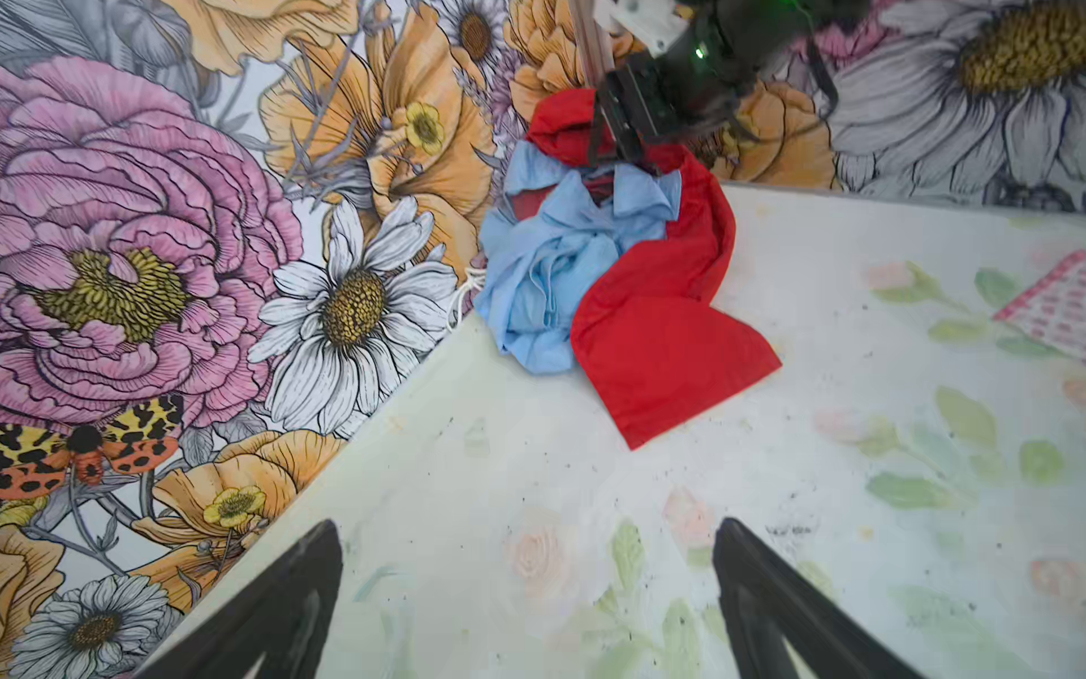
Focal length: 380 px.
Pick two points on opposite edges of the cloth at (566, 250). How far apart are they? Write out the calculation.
Physical size ≈ 28.9 cm
Opposite edges: (518, 360), (598, 177)
Size in pixels = √((598 − 518)² + (360 − 177)²) = 200 px
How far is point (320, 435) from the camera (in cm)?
55.9
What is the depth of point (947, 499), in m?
0.291
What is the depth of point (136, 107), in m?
0.349
